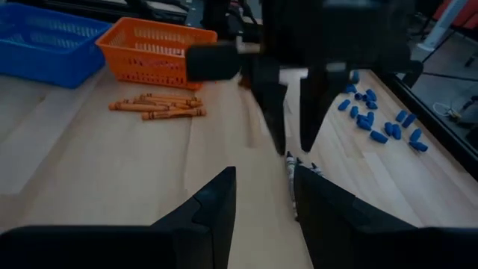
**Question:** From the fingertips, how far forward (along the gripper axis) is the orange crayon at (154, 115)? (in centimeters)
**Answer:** About 20 cm.

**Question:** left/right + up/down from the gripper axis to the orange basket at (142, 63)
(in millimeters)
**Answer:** Left: 146 mm / up: 32 mm.

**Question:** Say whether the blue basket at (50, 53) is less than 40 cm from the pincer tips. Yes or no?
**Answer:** Yes.

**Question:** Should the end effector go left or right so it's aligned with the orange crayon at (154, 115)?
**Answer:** Left.

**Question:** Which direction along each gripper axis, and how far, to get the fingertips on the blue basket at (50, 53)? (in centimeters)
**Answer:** Left: 24 cm / up: 5 cm / forward: 20 cm.

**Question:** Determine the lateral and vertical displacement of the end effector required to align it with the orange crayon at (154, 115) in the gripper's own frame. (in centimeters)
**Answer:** Left: 12 cm / down: 3 cm.

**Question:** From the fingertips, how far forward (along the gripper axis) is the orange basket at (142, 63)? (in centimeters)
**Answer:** About 25 cm.

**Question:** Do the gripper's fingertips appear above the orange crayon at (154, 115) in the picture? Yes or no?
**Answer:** No.

